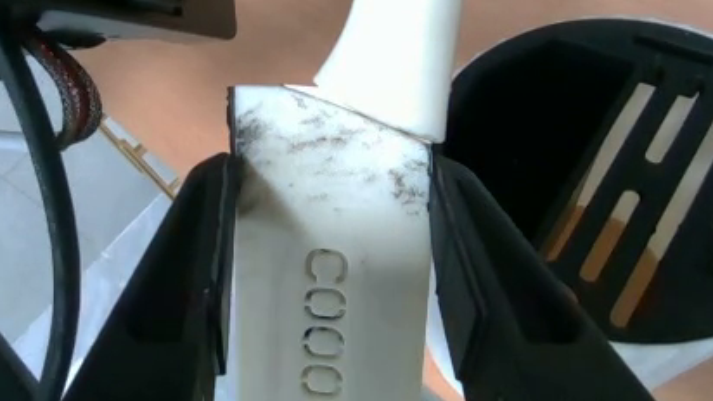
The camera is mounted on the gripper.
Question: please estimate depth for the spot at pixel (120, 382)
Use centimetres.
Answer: The depth is 7.1 centimetres.

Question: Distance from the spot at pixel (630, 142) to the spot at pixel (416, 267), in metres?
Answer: roughly 0.144 metres

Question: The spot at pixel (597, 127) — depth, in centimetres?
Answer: Somewhere near 24.2 centimetres.

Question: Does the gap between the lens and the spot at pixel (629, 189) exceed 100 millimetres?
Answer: Yep

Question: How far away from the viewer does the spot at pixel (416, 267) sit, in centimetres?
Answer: It's roughly 12.9 centimetres from the lens.

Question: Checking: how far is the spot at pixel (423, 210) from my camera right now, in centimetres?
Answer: It's roughly 12.9 centimetres from the lens.

